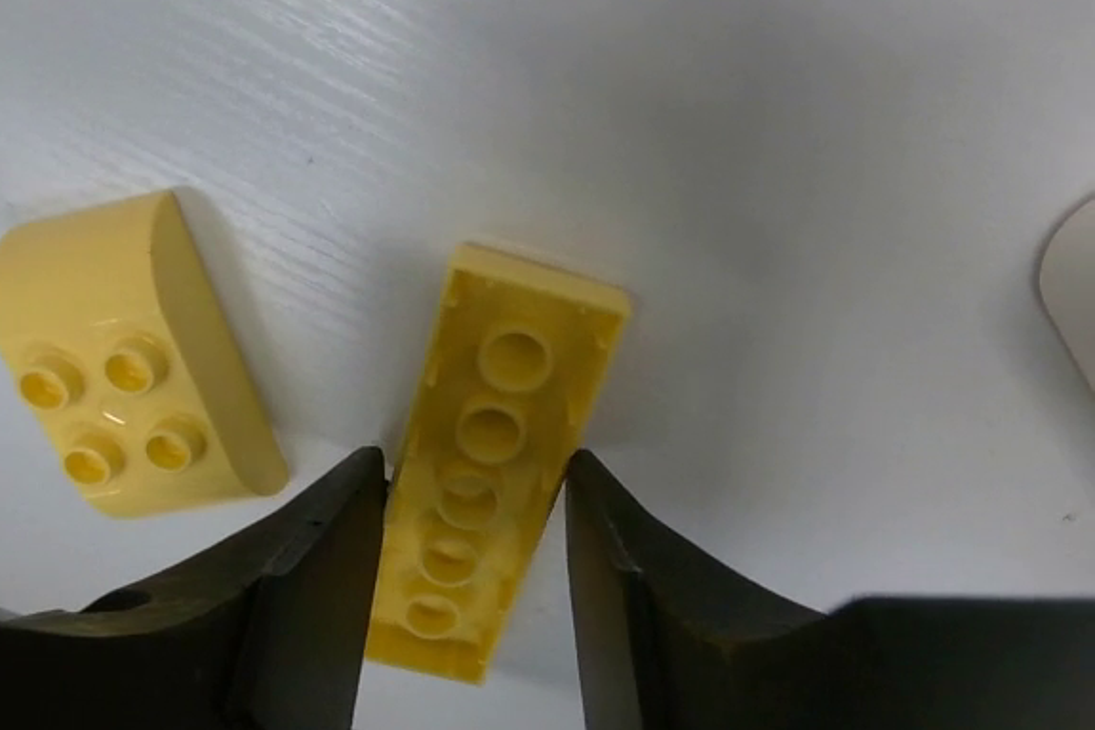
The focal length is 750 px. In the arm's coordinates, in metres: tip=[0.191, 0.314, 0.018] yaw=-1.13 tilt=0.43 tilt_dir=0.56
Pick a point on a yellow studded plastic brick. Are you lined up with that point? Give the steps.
Yellow studded plastic brick: at (111, 332)
Going straight down, the gripper lands at: (473, 466)
Gap right in the image ≈ -0.058 m
Gap up in the image ≈ 0.034 m
Image right, in the arm's axes = (cos(yaw), sin(yaw)) = (cos(-1.13), sin(-1.13)) = (0.427, -0.904)
Image up, in the arm's axes = (-sin(yaw), cos(yaw)) = (0.904, 0.427)
Move = gap right × image right + gap up × image up = -0.058 × (0.427, -0.904) + 0.034 × (0.904, 0.427) = (0.006, 0.067) m
Target = tip + move = (0.191, 0.314) + (0.006, 0.067) = (0.197, 0.381) m
Distance to move = √(0.006² + 0.067²) = 0.067 m
Lined up (within 0.02 m)? 0.067 ≥ 0.02, so no
